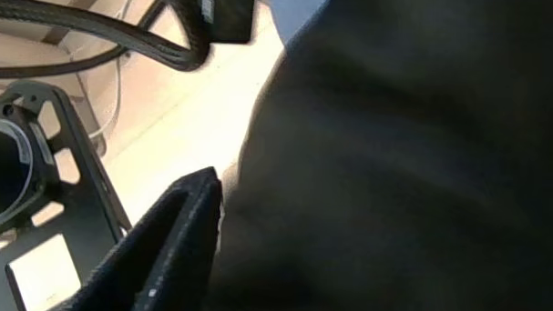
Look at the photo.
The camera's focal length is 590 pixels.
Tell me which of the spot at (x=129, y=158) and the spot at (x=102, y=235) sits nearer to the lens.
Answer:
The spot at (x=102, y=235)
